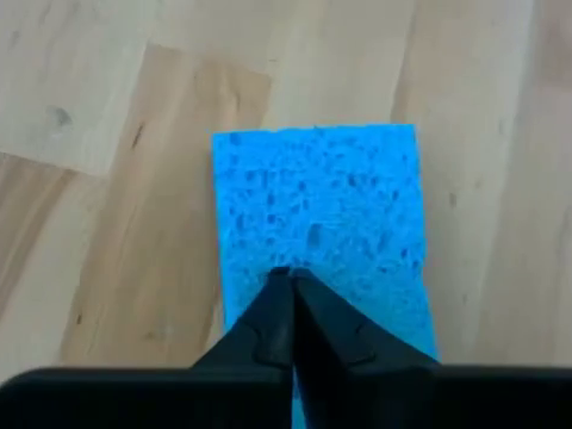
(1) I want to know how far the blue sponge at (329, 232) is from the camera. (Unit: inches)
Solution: About 4.2in.
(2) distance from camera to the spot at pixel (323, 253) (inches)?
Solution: About 4.2in.
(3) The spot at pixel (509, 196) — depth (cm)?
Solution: About 13.9cm.
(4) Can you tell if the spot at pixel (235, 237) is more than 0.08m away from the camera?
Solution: Yep.
